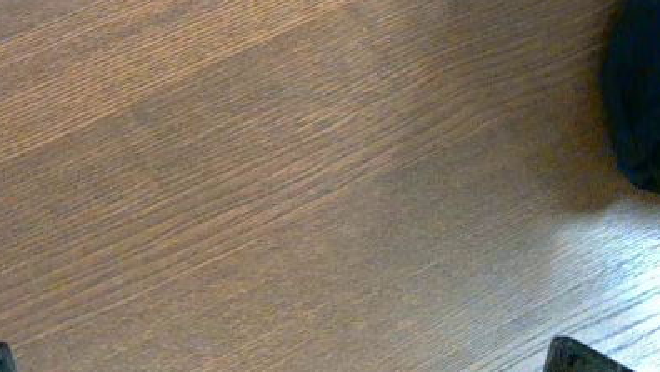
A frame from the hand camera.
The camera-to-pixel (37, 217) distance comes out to 0.301 m.
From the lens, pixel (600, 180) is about 0.358 m away.
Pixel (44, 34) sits 0.303 m from the camera.
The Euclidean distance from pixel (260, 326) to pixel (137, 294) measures 0.075 m.
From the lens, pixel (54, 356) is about 0.301 m away.
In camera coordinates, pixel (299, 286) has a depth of 0.325 m.
